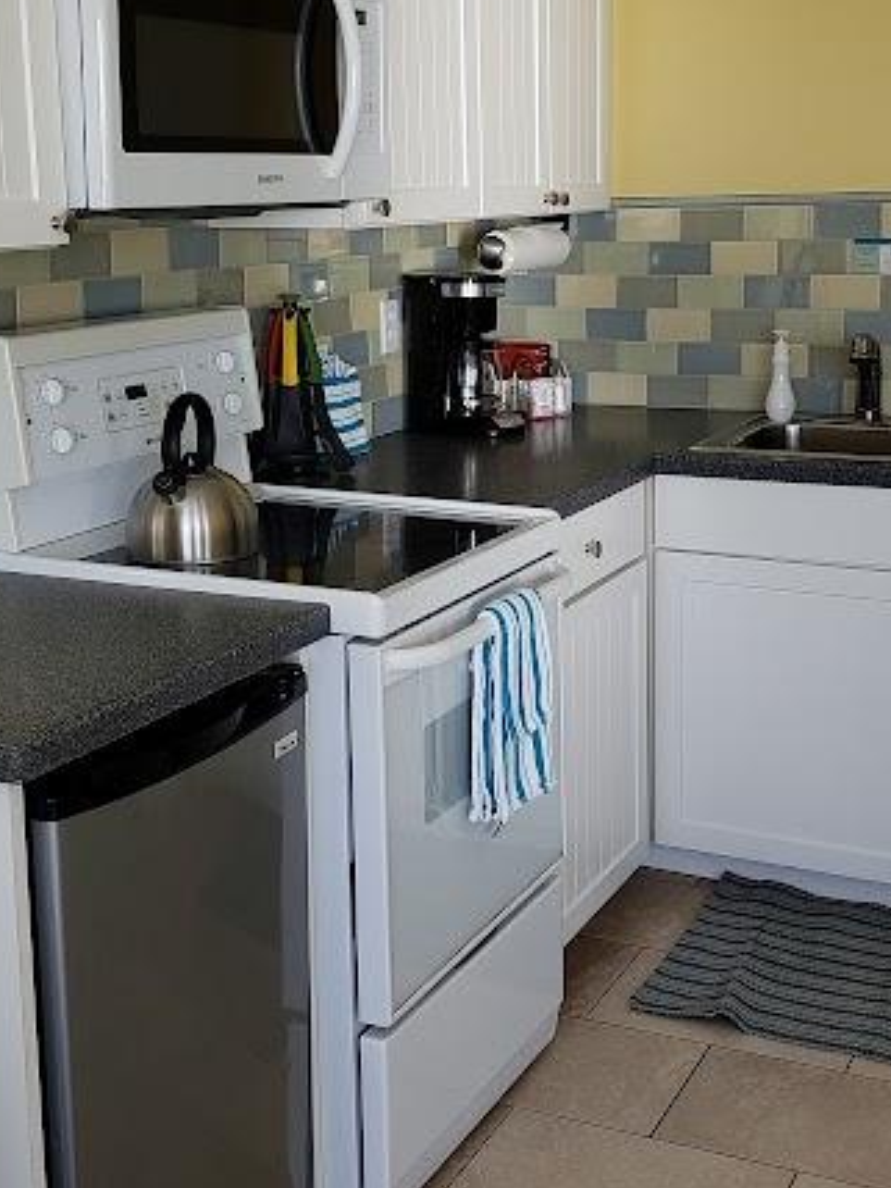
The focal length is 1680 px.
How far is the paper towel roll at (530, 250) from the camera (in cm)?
360.5
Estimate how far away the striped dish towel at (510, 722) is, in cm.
252.5
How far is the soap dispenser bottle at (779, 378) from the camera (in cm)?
362.9
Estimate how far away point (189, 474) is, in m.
2.445
